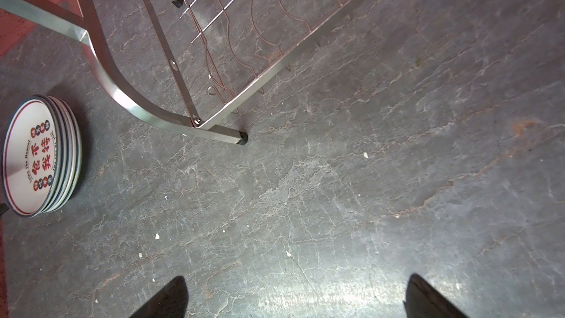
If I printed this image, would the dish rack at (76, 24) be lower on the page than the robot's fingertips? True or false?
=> false
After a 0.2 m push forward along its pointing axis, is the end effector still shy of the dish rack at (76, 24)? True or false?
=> false
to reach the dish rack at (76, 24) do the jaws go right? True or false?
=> false
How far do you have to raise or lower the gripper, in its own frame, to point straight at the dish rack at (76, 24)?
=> up by 0.101 m
